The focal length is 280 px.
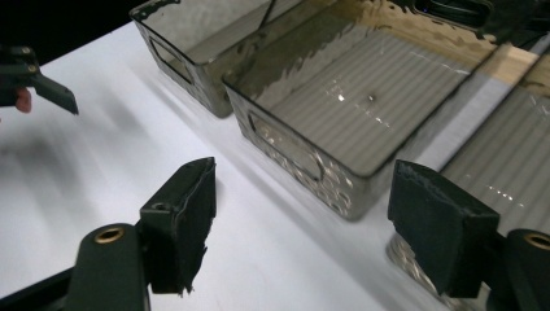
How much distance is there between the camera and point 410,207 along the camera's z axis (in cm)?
8.6

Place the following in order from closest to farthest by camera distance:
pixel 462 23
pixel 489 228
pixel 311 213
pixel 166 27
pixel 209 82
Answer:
1. pixel 489 228
2. pixel 311 213
3. pixel 209 82
4. pixel 462 23
5. pixel 166 27

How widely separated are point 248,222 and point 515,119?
0.890ft

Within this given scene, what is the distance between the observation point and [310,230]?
234 mm

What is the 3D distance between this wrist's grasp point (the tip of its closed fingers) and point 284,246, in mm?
135

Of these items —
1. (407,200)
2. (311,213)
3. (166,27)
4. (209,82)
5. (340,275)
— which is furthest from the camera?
(166,27)

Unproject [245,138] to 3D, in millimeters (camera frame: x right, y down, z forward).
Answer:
(-31, -18, 300)

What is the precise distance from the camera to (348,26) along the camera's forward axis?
13.82 inches

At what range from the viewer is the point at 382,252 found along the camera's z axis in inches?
8.53

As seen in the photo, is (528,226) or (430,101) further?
(430,101)

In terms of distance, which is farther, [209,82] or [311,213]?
[209,82]

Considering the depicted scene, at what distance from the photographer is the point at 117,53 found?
0.43m

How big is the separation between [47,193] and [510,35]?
1.612ft

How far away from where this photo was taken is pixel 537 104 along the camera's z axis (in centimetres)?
27.6

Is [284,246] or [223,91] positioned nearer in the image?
[284,246]

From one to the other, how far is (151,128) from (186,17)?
167mm

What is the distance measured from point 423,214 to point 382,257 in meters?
0.15

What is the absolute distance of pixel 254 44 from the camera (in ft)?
0.92

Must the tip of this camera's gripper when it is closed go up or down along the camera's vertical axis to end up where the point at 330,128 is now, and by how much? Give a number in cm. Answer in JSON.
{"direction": "up", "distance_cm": 3.4}

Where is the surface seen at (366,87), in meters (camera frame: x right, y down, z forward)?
(0.104, -0.077, 0.318)

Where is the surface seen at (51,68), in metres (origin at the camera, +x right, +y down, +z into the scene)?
(-0.343, -0.134, 0.429)

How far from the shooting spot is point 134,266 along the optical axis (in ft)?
0.18

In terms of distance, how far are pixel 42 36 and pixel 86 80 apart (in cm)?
17.3

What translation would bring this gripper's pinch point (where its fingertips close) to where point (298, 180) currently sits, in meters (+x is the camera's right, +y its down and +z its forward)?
(0.013, 0.017, 0.145)

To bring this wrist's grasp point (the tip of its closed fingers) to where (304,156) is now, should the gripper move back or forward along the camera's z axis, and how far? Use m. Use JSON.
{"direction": "forward", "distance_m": 0.101}

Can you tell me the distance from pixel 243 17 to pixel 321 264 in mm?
380

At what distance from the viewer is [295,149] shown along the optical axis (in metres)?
0.22
